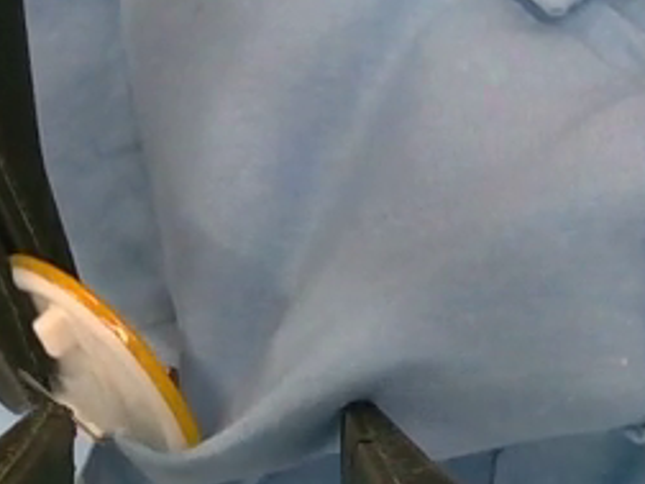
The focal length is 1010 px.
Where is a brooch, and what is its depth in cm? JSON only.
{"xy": [106, 372], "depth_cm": 14.1}
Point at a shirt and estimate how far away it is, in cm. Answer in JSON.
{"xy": [520, 188], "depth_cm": 15.1}
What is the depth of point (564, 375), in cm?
14.3
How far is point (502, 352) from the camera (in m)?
0.14
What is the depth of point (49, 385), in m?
0.15
